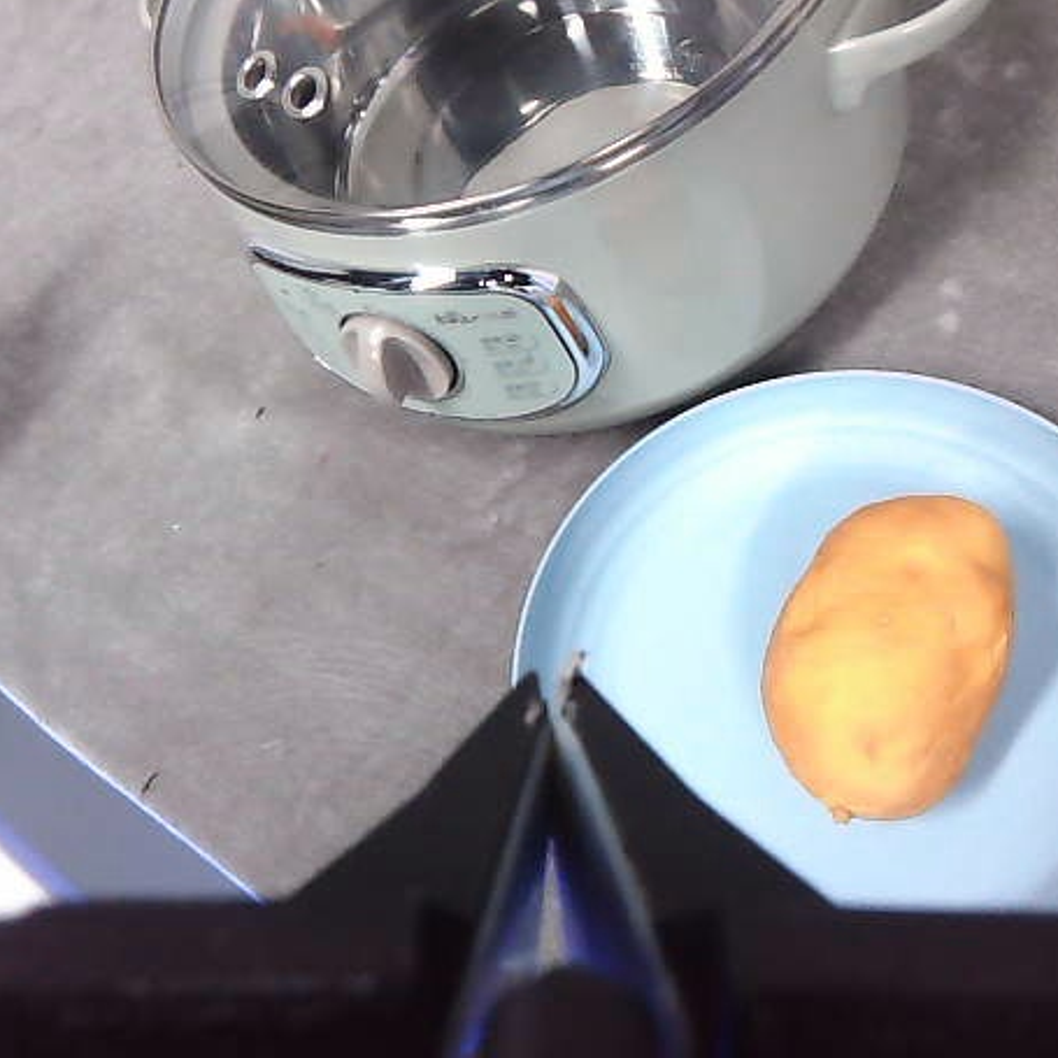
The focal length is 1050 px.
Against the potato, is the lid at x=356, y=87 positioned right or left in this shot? left
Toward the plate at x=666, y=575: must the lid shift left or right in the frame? right
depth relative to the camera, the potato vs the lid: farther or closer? closer
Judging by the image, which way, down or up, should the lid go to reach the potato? down
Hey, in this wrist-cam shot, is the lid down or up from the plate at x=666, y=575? up
